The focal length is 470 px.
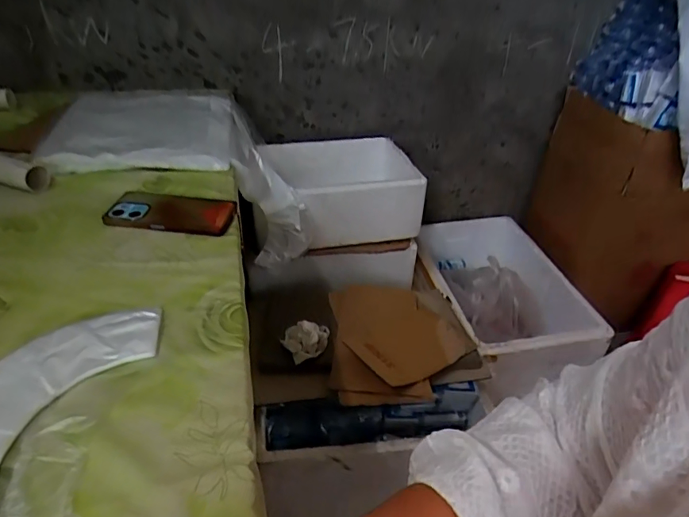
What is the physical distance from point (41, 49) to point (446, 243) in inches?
45.12

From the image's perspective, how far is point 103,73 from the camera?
0.963 meters

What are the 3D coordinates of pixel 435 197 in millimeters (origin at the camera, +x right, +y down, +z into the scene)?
(279, -186, 1456)

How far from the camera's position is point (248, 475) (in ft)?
1.185

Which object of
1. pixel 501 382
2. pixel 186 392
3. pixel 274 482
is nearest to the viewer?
pixel 186 392

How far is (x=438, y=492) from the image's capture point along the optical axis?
31.8 centimetres

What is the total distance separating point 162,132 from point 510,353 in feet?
2.790

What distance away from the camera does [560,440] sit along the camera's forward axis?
0.325 metres

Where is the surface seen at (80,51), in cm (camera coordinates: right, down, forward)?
(-51.6, -40.4, 92.7)

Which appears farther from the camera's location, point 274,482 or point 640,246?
point 640,246

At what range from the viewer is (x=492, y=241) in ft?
4.773

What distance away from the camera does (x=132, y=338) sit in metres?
0.456

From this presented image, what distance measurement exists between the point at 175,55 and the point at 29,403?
2.617 feet

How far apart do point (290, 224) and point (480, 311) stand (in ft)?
1.812

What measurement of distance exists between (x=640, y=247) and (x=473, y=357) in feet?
2.356

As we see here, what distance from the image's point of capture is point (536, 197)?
1504 millimetres

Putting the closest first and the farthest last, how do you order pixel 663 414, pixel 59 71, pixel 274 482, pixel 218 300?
pixel 663 414 < pixel 218 300 < pixel 274 482 < pixel 59 71

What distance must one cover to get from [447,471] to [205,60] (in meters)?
0.933

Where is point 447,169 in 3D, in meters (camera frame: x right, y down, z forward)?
(0.315, -0.274, 1.455)

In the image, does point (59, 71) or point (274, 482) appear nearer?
point (274, 482)

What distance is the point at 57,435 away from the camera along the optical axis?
37.9 centimetres

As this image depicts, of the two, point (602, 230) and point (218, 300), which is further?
point (602, 230)

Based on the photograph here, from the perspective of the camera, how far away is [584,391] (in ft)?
1.046
